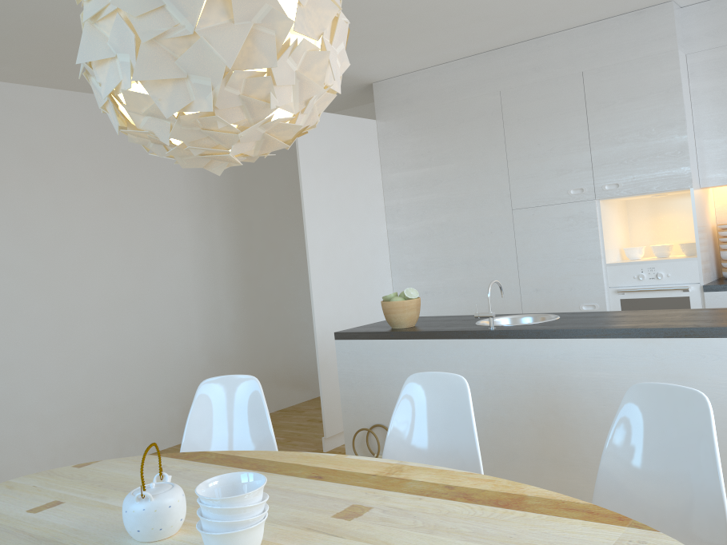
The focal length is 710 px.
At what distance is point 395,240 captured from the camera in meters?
5.63

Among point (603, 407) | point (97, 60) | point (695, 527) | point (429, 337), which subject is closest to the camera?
point (97, 60)

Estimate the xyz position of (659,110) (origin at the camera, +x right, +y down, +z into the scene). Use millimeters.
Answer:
(1841, -1007, 4335)

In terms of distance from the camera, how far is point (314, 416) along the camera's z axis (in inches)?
240

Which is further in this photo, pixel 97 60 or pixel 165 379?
pixel 165 379

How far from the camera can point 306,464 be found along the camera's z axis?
85.8 inches

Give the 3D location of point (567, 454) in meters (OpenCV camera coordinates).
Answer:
(0.86, 0.76, 3.00)

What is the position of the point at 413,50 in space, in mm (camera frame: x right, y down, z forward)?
(342, -1530, 4810)

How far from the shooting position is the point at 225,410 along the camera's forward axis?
9.63 ft

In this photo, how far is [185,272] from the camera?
574cm

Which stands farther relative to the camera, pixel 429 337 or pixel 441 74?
pixel 441 74

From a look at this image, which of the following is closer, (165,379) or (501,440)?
(501,440)

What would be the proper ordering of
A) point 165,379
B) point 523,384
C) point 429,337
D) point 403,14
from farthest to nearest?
point 165,379 → point 403,14 → point 429,337 → point 523,384

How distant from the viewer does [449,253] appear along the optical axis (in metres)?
5.34

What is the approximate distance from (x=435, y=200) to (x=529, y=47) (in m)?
1.30

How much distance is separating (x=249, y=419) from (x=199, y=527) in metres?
1.38

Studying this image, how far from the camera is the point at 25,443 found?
15.3 feet

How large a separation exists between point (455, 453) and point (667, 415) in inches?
29.1

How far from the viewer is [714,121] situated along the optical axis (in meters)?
4.33

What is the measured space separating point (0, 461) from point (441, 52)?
3953mm

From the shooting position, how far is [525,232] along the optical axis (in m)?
4.94

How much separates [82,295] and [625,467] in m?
4.06

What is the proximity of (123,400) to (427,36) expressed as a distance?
3363 millimetres
